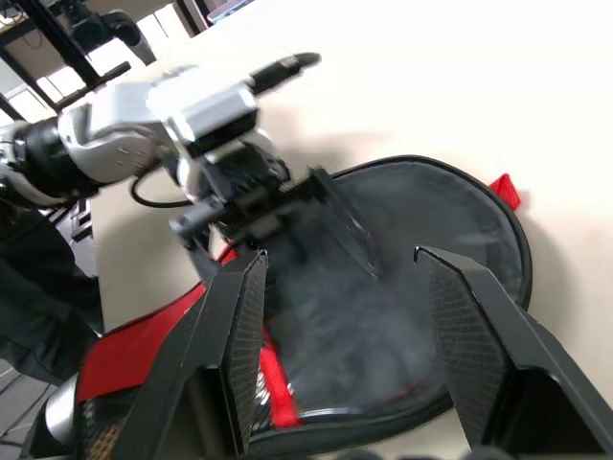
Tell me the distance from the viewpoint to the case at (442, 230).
21.8 cm

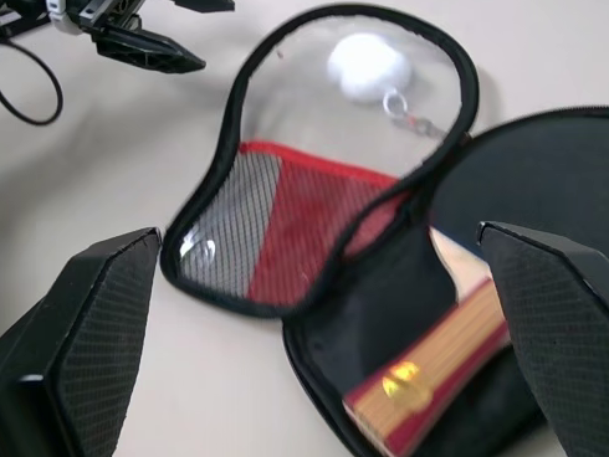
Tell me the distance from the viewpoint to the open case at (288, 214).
32.3 cm

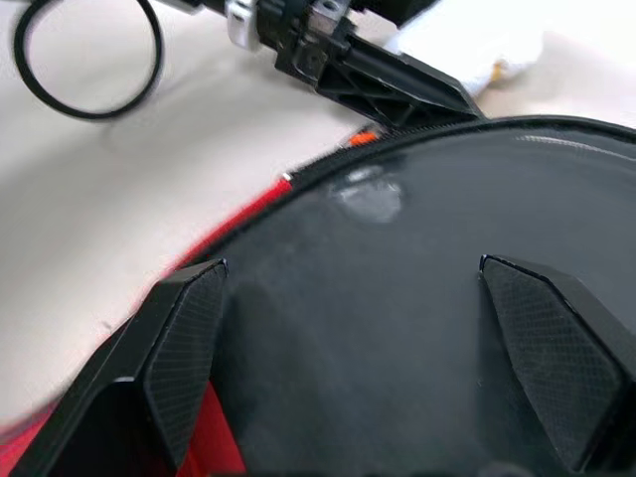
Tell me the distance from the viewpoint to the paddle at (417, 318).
10.2 cm

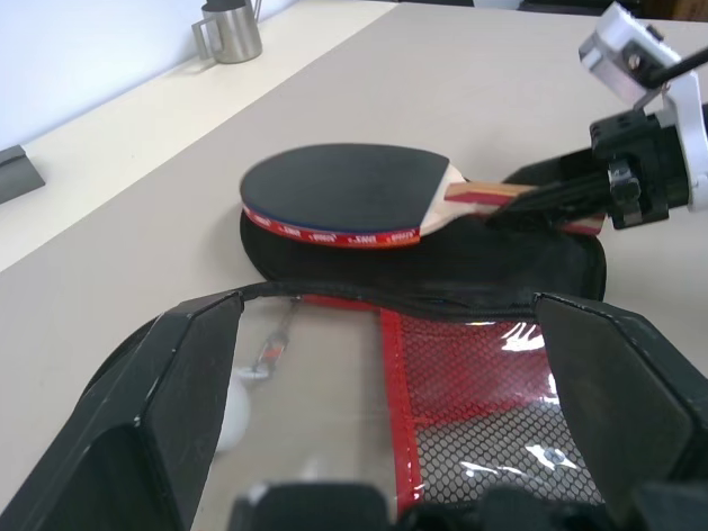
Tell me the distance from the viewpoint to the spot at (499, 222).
28.0 cm

